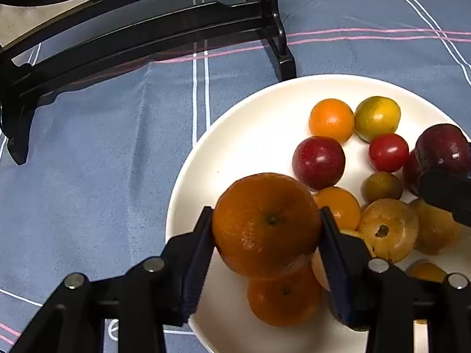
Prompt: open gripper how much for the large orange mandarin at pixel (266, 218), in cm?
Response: About 4.2 centimetres, judging by the image.

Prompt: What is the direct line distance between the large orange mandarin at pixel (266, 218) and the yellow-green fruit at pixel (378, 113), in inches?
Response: approx 5.8 inches

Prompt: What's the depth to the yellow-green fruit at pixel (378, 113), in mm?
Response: Its depth is about 203 millimetres.

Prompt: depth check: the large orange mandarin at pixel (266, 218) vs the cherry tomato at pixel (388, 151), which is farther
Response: That's the cherry tomato.

